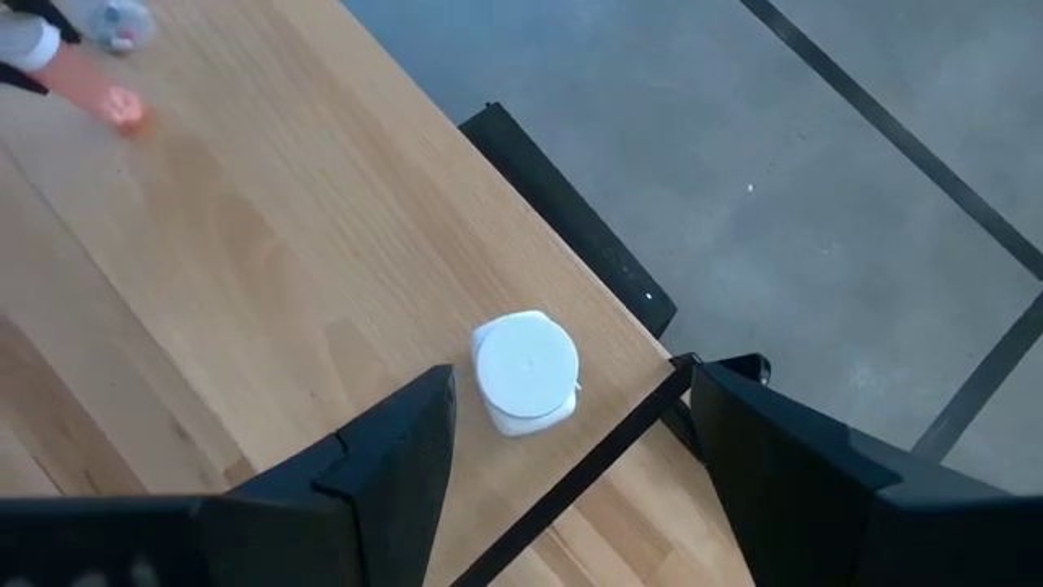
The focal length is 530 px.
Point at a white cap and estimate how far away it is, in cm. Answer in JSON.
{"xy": [30, 39], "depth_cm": 23.2}
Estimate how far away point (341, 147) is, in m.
0.30
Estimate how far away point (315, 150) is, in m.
0.30
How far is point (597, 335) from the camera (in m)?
0.29
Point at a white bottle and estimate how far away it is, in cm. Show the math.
Location: (523, 348)
Edges: (478, 382), (578, 362)
Size in the image = sqrt((578 - 478)**2 + (382 - 362)**2) = 102 px
Actual size ~ 3.8 cm
Distance from the camera = focal length * actual size / size in the image = 530 * 3.8 / 102 = 19.7 cm
